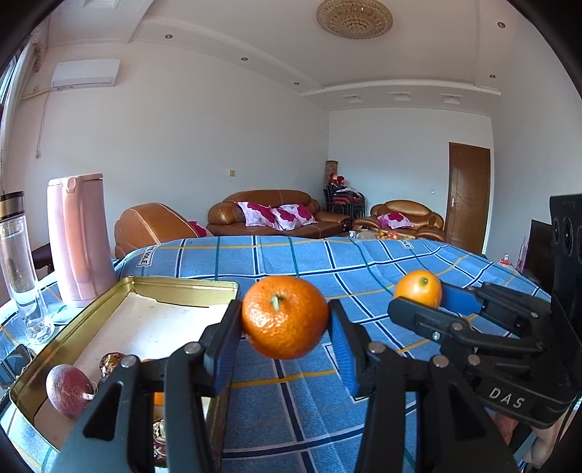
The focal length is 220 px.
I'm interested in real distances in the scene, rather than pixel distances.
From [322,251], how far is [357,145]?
4.398 metres

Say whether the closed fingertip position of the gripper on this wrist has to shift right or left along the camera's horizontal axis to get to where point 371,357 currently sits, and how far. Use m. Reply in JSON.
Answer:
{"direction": "right", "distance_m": 0.033}

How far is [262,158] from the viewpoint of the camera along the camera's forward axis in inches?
125.55

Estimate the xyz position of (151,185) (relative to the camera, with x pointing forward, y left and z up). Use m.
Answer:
(2.061, 1.464, 0.703)

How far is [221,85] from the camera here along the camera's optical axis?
2.316 m

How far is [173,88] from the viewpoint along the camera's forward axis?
1.869 metres

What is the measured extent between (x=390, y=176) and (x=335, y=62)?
2354mm

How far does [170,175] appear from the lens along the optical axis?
2.216 metres

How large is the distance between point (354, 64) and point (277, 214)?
2586mm

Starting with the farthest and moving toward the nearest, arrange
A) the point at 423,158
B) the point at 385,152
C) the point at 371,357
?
1. the point at 385,152
2. the point at 423,158
3. the point at 371,357

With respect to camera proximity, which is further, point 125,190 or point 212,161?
point 212,161

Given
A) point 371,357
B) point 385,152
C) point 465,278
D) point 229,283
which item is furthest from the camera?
point 385,152

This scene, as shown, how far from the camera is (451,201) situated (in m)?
3.185

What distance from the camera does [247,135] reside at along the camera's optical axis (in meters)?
2.881

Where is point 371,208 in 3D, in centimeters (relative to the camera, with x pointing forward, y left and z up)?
(383.7, -160.7, 74.8)

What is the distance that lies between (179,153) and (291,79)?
90.49 inches

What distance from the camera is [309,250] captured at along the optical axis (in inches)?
18.30

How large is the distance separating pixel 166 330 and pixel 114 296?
0.340 feet

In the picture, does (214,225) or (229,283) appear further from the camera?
(214,225)

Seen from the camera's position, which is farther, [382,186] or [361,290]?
[382,186]

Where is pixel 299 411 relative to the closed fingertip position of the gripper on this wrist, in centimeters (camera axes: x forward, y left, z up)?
(2.9, -1.4, -10.9)

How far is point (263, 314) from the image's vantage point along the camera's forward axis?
0.097 meters

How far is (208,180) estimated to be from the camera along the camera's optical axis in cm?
260.8

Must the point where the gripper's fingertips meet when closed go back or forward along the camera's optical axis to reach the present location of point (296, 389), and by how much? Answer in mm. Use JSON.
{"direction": "forward", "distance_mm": 54}

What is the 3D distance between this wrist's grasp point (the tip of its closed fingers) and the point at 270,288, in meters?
0.030

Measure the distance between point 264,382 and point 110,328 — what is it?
0.219 meters

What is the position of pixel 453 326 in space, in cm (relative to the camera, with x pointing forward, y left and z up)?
(8.6, -8.8, -4.0)
